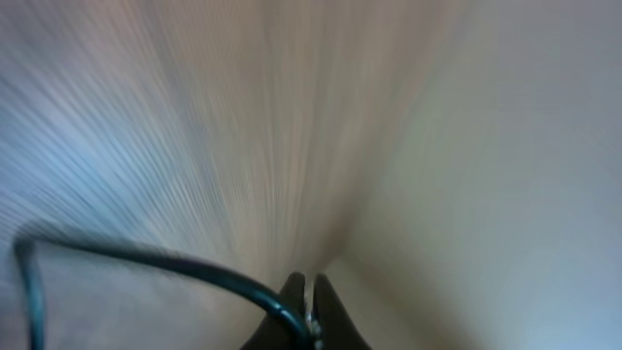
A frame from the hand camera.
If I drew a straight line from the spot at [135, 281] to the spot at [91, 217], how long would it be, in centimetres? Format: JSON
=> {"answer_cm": 8.7}
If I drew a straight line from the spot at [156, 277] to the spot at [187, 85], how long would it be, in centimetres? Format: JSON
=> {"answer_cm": 16.1}
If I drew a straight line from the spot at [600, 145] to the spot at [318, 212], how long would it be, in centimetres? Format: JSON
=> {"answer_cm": 34.2}
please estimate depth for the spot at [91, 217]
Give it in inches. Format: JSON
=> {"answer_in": 5.9}
